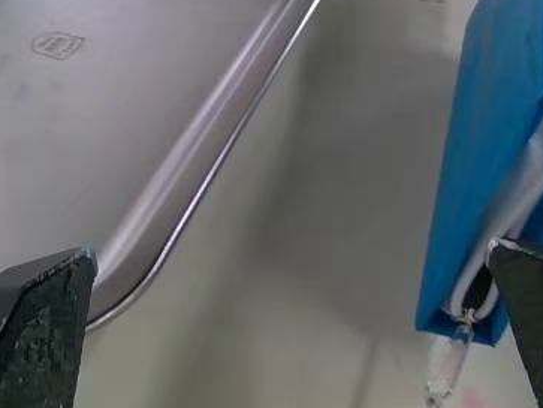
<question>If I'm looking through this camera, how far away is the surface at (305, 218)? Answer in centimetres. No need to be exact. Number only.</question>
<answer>21</answer>
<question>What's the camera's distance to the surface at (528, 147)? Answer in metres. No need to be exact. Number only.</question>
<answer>0.11</answer>
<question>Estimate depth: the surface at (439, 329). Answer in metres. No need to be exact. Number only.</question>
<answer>0.14</answer>
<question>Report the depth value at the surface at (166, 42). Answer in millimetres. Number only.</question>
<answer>284</answer>
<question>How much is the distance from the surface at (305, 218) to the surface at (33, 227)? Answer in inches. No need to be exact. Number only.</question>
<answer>4</answer>
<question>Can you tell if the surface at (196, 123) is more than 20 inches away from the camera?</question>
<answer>nope</answer>
